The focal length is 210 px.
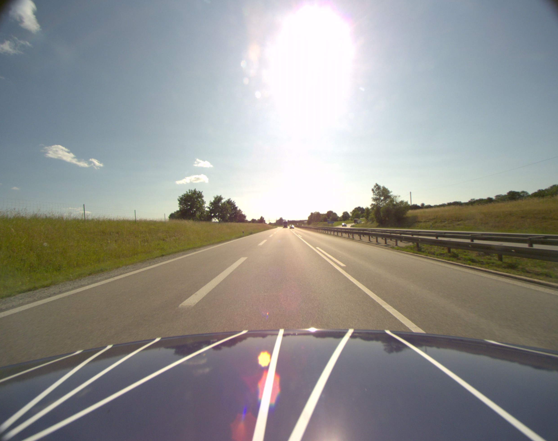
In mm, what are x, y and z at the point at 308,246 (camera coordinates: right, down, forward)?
(2121, 1928, 14885)

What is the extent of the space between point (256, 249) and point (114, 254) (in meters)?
8.42

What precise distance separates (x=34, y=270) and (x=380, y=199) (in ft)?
196

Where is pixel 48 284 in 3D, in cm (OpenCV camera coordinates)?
(-752, 208, 676)

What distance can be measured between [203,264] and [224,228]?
31.5 meters

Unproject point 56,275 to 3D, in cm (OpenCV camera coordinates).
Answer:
(-925, 230, 862)

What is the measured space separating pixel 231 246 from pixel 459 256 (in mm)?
13963

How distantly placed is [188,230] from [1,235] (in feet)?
54.7

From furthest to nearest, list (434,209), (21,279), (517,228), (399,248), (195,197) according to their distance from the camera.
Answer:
(434,209) → (195,197) → (517,228) → (399,248) → (21,279)

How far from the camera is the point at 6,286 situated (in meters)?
7.00

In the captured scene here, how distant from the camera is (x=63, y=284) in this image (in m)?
6.77

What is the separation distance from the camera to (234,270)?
7621 millimetres

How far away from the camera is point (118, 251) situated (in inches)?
507

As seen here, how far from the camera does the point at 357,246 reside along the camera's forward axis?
1443cm

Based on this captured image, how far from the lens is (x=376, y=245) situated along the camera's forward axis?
14185 millimetres

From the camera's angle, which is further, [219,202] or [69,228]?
[219,202]

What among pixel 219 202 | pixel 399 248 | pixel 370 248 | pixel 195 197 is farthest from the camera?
pixel 219 202

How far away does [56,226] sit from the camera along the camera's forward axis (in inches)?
492

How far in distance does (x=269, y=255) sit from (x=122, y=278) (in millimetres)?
6380

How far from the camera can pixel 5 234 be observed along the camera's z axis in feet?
31.6

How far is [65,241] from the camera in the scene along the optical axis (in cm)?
1125

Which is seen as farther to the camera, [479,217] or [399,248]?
[479,217]

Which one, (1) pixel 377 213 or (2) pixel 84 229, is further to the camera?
(1) pixel 377 213
